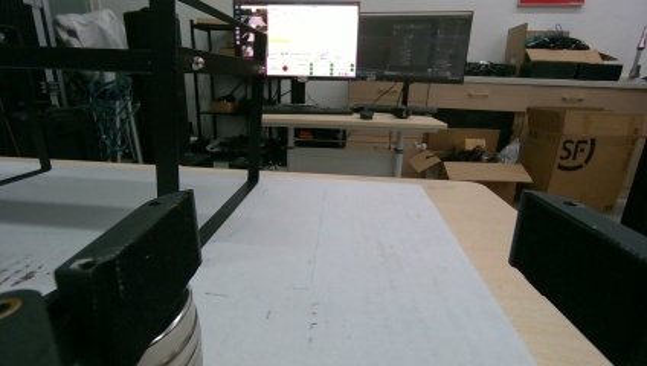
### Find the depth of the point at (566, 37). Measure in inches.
Maybe 95.0 inches.

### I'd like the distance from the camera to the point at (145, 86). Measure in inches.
I'd say 88.2 inches.

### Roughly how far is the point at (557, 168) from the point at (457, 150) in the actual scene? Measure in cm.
approx 58.8 centimetres

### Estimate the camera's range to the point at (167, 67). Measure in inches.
7.5 inches, roughly.

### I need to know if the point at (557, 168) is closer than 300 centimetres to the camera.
Yep.

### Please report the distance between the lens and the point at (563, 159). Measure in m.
1.954 metres, roughly.

